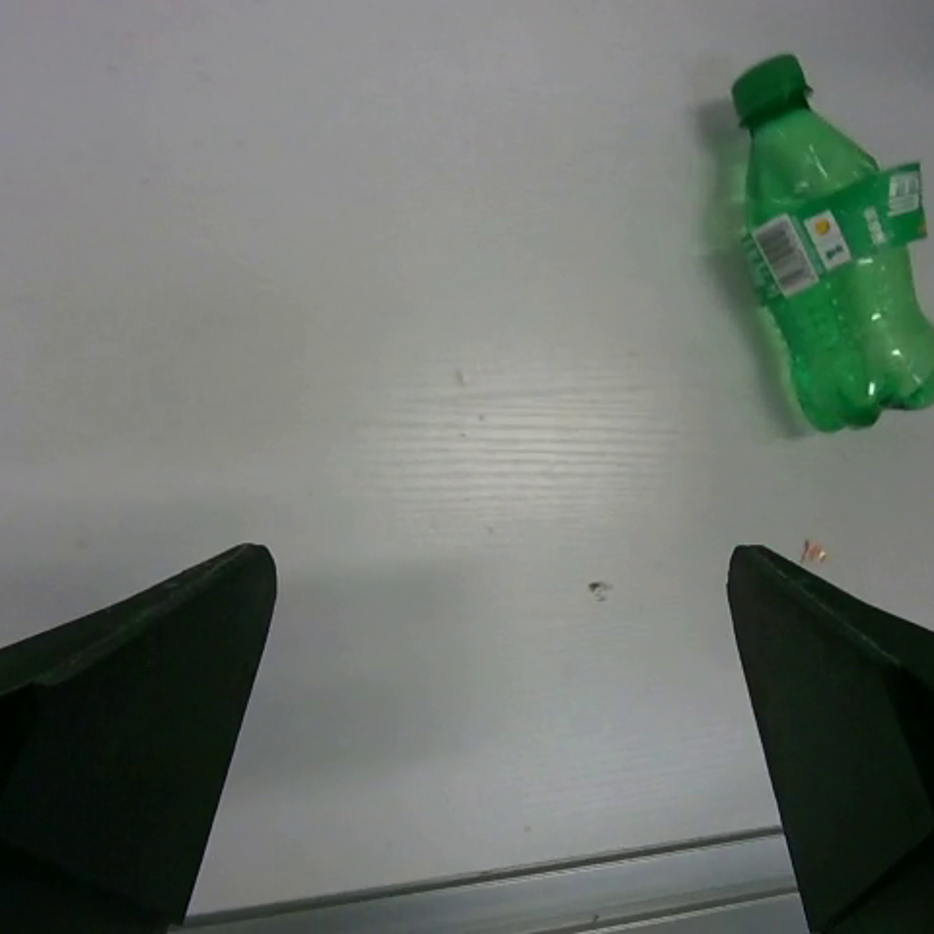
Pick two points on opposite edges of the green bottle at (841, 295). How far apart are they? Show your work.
Real size ≈ 12.9 cm
Opposite edges: (822, 119), (856, 425)
Size in pixels = √((856 - 822)² + (425 - 119)²) = 308 px
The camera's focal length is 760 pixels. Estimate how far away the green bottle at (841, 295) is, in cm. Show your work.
Distance = focal length · real size / size in pixels = 760 · 12.9 / 308 = 31.8 cm
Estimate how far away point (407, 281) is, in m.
0.314
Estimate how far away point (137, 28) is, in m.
0.293
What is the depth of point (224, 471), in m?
0.295
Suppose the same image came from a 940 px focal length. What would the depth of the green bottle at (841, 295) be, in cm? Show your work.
Distance = focal length · real size / size in pixels = 940 · 12.9 / 308 = 39.4 cm
